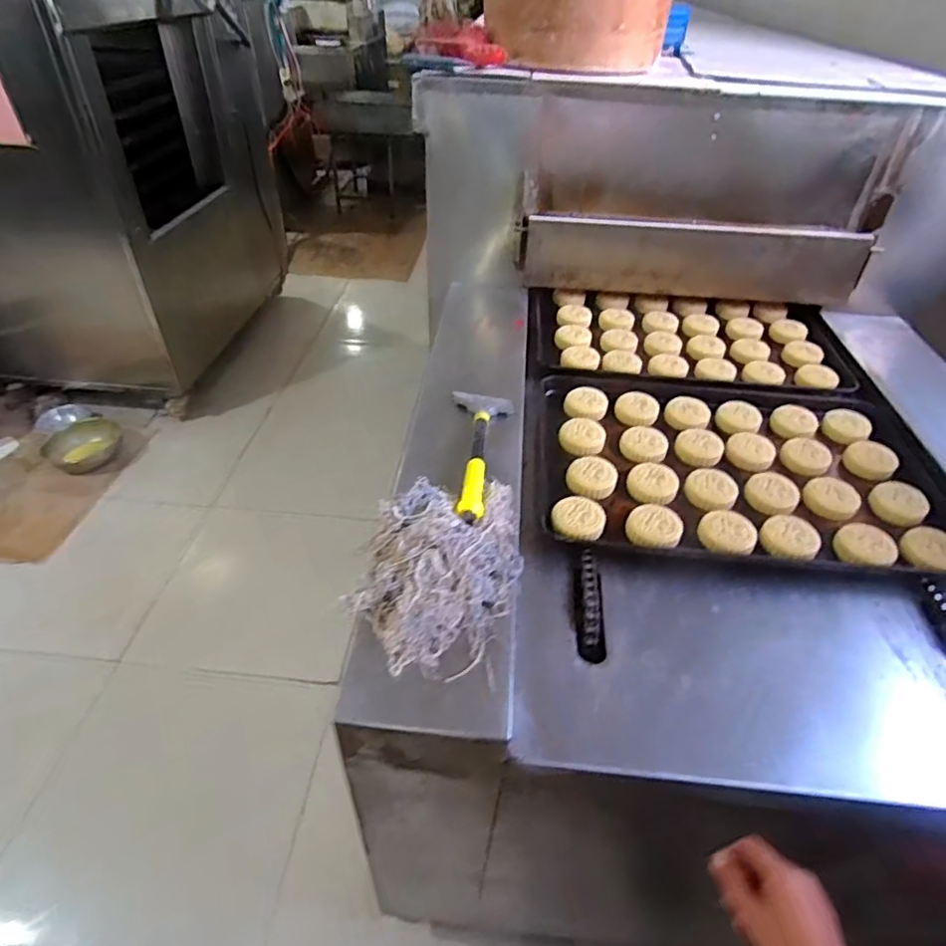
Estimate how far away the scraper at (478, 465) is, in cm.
84.4
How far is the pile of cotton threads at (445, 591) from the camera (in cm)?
68.9
